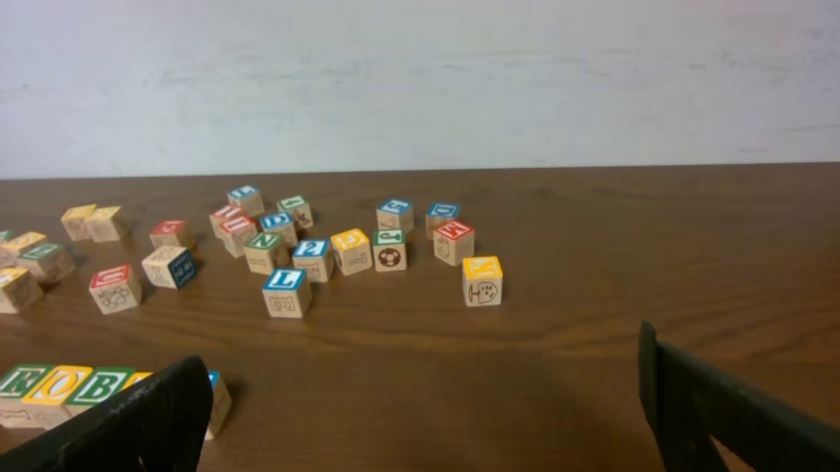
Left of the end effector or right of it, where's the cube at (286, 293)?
To line up with the cube at (286, 293), the gripper must shift left.
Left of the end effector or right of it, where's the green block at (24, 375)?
To line up with the green block at (24, 375), the gripper must shift left.
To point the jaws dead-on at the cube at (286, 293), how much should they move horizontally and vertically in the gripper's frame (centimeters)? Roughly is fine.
The in-plane displacement from the gripper axis to the cube at (286, 293) amounts to 11 cm left and 12 cm down.
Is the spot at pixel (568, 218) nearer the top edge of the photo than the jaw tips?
Yes.
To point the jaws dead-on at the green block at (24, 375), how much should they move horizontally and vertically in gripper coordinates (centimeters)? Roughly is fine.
The sideways and vertical offset from the gripper's axis to the green block at (24, 375) is 26 cm left and 13 cm down.
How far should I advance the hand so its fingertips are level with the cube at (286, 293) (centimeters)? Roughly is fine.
Moving straight along its axis, the tool tip reaches the level of the cube at (286, 293) after 22 cm.
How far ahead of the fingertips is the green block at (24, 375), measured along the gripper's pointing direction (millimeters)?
The approach-axis offset between the TCP and the green block at (24, 375) is 146 mm.
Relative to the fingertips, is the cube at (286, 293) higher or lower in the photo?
The cube at (286, 293) is higher in the photo.
